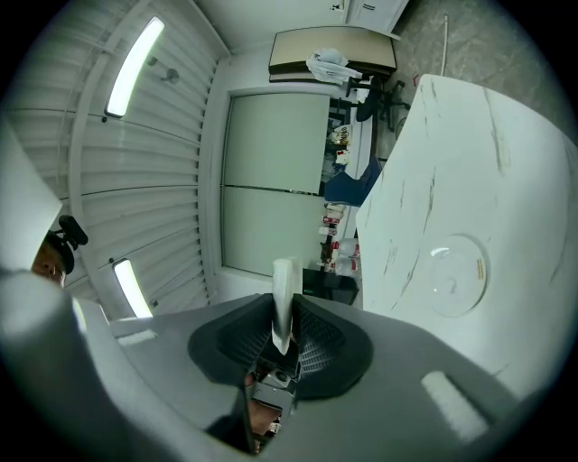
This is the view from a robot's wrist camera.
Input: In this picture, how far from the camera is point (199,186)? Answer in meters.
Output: I'd estimate 2.375 m.
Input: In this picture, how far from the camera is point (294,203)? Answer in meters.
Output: I'd estimate 2.563 m.
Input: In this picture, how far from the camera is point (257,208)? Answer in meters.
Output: I'd estimate 2.693 m.
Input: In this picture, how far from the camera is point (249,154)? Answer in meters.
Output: I'd estimate 2.415 m.
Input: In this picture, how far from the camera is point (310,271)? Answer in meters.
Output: I'd estimate 2.431 m.
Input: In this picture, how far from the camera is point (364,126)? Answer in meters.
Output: I'd estimate 1.830 m.
